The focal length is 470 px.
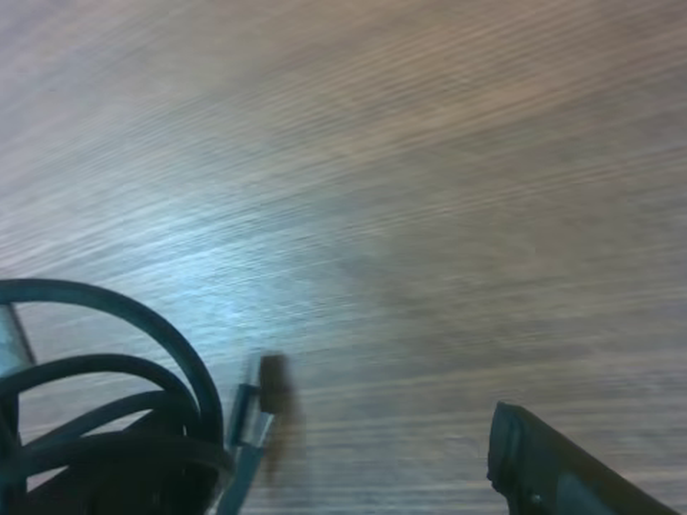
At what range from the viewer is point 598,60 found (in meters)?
0.153

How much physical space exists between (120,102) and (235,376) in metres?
0.155

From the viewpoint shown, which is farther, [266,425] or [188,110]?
[188,110]

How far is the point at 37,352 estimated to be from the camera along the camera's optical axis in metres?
0.239

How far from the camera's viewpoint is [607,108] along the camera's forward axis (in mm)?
151

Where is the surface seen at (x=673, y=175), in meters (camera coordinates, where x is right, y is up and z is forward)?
(0.102, 0.025, 0.141)

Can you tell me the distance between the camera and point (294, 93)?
19.9 centimetres

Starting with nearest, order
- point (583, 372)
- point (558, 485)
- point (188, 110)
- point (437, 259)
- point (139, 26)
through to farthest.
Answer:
point (558, 485)
point (583, 372)
point (437, 259)
point (188, 110)
point (139, 26)

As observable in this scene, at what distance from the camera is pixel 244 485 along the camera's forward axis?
0.179 m

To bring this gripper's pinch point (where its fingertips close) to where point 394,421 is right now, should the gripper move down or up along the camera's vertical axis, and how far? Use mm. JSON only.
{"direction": "down", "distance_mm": 23}

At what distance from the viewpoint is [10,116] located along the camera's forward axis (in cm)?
27.4

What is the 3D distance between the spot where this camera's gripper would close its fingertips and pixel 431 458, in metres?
0.077

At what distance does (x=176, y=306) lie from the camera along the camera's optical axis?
0.681 feet

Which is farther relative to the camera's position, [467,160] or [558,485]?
[467,160]

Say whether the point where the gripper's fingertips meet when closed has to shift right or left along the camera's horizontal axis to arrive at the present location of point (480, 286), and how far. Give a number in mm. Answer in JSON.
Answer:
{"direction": "right", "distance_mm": 46}

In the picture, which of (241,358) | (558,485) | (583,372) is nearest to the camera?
(558,485)

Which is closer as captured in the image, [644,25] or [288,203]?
[644,25]

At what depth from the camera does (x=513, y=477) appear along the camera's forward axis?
0.085 meters

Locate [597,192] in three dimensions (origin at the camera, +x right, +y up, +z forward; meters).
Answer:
(0.082, 0.021, 0.148)

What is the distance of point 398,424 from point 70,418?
0.538 ft

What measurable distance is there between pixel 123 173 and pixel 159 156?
0.024m

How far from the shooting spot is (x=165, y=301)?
210mm

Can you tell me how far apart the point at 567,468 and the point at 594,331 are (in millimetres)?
90

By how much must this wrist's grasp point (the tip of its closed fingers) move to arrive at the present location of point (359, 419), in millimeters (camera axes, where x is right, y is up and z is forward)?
(5, -24, 74)

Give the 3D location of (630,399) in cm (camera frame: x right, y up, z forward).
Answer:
(8.6, -4.3, 13.8)

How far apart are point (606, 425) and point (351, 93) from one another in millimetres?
148

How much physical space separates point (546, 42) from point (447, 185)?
0.197 ft
